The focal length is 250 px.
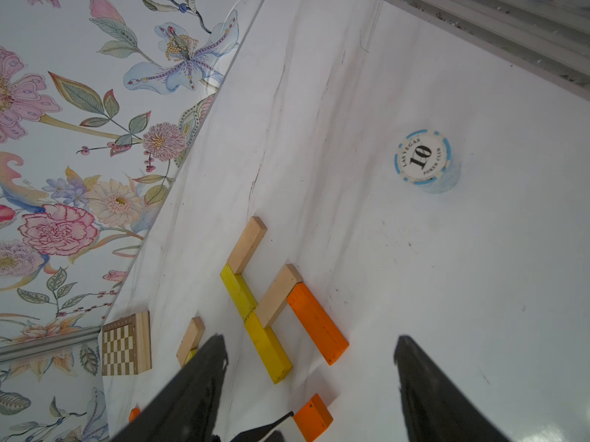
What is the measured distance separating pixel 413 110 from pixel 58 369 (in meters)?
1.139

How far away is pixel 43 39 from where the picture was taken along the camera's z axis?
38.4 centimetres

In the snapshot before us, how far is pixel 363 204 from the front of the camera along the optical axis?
0.282m

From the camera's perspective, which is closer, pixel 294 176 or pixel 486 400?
pixel 486 400

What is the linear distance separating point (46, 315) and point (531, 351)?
3.488ft

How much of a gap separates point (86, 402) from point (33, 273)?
16.55 inches

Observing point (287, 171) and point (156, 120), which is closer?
point (287, 171)

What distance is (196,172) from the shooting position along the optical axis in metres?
0.527

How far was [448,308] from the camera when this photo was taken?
0.222 m

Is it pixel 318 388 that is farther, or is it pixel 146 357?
pixel 146 357

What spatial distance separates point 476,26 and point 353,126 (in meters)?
0.146

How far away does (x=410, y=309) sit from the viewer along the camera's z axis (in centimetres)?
24.3

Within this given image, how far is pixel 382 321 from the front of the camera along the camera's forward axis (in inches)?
10.24

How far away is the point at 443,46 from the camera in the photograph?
0.766ft

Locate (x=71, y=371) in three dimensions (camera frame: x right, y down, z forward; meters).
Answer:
(-0.690, 0.434, 0.821)

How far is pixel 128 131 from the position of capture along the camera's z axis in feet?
1.717

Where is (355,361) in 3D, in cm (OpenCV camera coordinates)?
(6.8, 14.6, 27.7)
